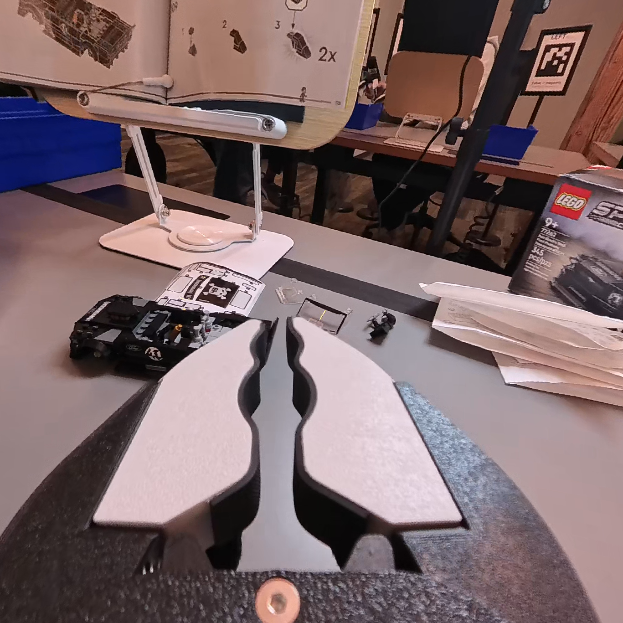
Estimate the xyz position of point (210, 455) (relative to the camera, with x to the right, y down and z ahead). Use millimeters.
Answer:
(-21, 30, 71)

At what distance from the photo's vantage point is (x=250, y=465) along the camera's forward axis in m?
0.070

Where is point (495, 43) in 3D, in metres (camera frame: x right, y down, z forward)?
(0.630, -0.924, 1.455)

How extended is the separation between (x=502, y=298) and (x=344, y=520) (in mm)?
337

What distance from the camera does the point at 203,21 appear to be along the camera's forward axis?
0.331 m

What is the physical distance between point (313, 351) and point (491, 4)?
1.623m

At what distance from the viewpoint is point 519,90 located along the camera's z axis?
2.433m

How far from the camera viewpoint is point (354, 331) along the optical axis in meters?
0.375

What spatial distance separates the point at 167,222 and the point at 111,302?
10.34 inches

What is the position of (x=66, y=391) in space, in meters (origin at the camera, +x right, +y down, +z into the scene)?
(-0.182, 0.060, 0.251)

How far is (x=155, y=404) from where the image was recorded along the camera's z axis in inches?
3.28

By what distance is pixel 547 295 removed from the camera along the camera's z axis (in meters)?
0.463

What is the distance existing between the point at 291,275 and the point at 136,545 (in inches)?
16.27

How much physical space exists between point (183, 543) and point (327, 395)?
0.047m

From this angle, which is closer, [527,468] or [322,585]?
[322,585]

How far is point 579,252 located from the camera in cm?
42.6

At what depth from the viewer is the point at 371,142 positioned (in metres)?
1.548

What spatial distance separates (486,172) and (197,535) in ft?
5.797

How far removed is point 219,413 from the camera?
8.2cm
